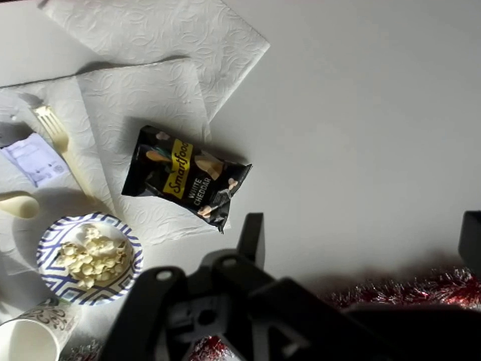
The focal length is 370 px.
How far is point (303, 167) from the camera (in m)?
0.62
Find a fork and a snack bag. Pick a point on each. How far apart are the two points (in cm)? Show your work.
Fork: pixel (61, 141), depth ~ 55.8 cm
Snack bag: pixel (185, 173), depth ~ 54.2 cm
Difference in the image plane ~ 19.8 cm
Depth difference = 55.8 - 54.2 = 1.6 cm
Total distance = sqrt(difference in the image plane**2 + depth difference**2) = sqrt(19.8**2 + 1.6**2) = 19.9 cm
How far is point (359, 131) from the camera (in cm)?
62.5
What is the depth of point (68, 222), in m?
0.55
